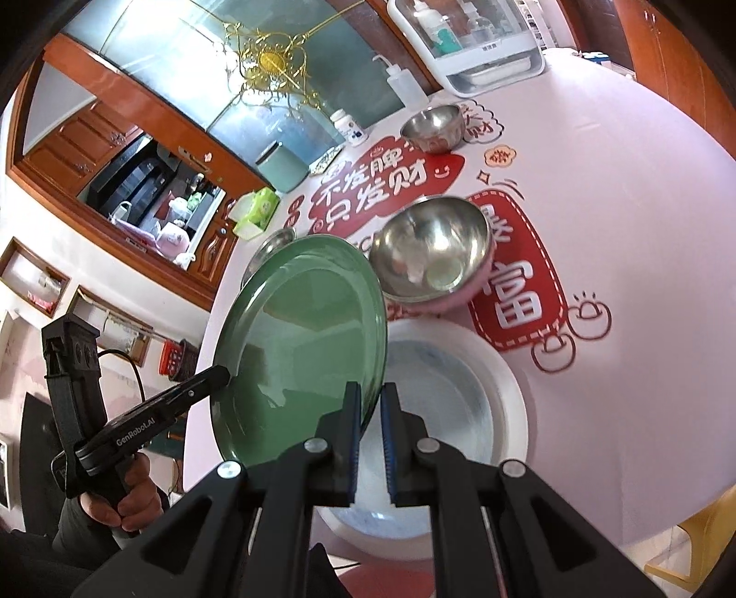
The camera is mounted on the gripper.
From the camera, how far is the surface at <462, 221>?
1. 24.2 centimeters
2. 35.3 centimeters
1. 24.2 centimeters
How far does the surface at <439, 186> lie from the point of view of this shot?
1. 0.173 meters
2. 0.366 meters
2. 0.366 meters
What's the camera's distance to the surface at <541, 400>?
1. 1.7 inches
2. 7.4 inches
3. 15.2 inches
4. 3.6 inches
2. 7.4 inches
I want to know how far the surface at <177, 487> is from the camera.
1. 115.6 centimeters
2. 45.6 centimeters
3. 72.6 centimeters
1. 115.6 centimeters
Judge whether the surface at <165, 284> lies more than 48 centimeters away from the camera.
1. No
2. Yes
2. Yes
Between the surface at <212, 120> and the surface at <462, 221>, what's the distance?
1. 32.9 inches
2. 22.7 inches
1. 32.9 inches
